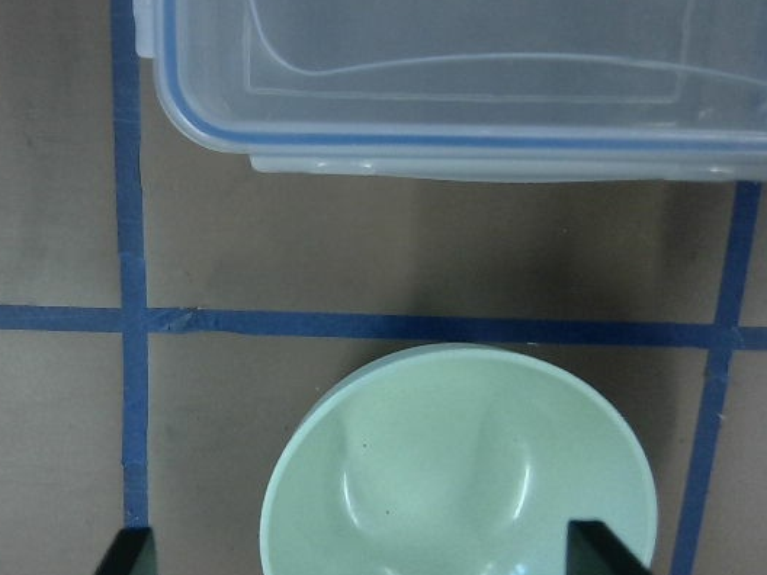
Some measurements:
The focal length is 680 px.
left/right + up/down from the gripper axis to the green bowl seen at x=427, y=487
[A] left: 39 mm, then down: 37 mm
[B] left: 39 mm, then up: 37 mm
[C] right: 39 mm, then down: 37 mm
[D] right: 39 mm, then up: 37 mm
C
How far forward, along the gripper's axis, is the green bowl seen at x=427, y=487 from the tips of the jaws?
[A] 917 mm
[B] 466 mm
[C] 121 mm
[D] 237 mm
C
